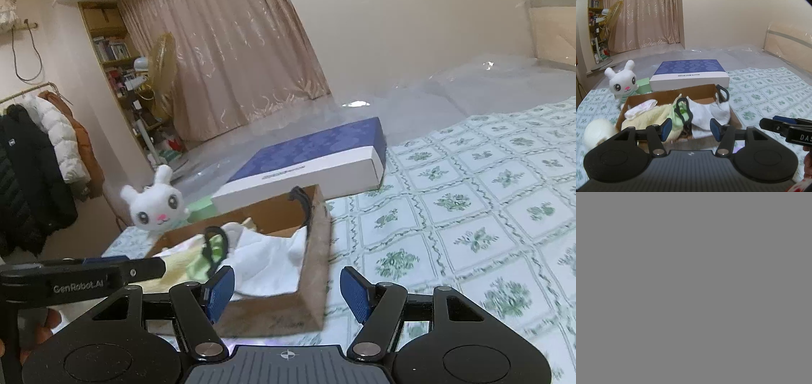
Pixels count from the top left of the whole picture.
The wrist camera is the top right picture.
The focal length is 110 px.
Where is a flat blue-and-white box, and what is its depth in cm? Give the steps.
Pixel: (691, 73)
Opposite edges: (652, 76), (726, 73)
Apparent span = √((726 − 652)² + (76 − 73)²) = 74 px
Real span ≈ 35.3 cm
Distance = focal length × real span / apparent span = 110 × 35.3 / 74 = 52.5 cm
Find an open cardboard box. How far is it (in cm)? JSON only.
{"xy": [670, 92], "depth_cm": 39.3}
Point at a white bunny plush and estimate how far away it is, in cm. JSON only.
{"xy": [621, 82], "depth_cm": 34.1}
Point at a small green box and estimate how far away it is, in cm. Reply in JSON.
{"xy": [644, 85], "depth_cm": 47.7}
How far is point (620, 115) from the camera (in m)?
0.282
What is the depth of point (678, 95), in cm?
40.8
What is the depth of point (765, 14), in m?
1.011
